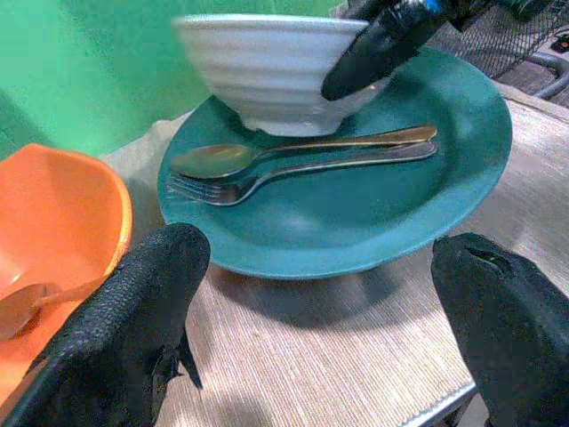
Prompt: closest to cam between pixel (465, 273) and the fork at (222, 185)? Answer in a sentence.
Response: Of the fork at (222, 185) and pixel (465, 273), the one nearer the lens is pixel (465, 273).

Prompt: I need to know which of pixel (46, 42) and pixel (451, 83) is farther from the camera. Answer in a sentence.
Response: Checking pixel (46, 42) against pixel (451, 83), the farther from the camera turns out to be pixel (46, 42).

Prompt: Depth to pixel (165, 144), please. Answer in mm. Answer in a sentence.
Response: From the look of it, pixel (165, 144) is 344 mm from the camera.

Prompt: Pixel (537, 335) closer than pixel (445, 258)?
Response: Yep

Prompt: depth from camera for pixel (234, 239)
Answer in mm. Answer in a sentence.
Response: The photo places pixel (234, 239) at a depth of 213 mm.

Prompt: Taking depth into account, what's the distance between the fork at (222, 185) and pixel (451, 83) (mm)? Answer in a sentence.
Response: Between the fork at (222, 185) and pixel (451, 83), the distance is 162 mm.

